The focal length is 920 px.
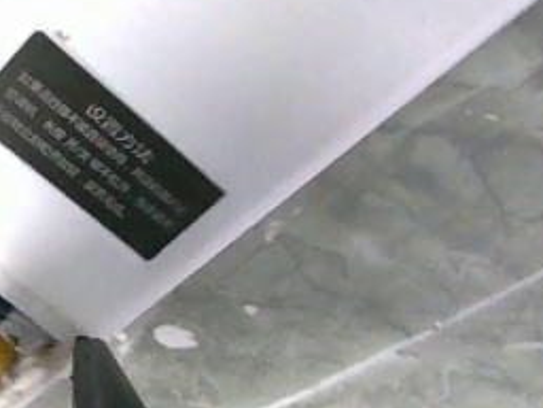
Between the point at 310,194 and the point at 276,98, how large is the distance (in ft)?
0.124

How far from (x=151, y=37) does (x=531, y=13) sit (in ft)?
0.213

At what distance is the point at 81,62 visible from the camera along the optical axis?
123 mm

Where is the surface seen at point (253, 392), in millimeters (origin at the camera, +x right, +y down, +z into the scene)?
(-4, 37, 186)

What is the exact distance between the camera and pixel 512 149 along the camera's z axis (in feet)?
0.550

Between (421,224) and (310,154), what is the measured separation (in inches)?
1.66

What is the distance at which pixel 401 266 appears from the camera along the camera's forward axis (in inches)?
6.95

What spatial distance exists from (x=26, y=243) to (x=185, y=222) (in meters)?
0.024

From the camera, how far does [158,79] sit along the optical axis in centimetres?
12.5

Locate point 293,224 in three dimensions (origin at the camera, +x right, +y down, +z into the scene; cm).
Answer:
(0.3, 0.4, 16.8)

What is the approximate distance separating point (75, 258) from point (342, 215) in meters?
0.052

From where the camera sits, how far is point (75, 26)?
0.394 ft

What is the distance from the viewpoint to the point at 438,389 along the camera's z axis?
7.59 inches

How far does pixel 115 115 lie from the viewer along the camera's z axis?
127mm

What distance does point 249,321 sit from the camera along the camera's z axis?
0.581ft

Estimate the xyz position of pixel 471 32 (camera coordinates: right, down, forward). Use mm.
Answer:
(26, -23, 133)

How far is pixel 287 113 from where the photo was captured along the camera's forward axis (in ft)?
0.434
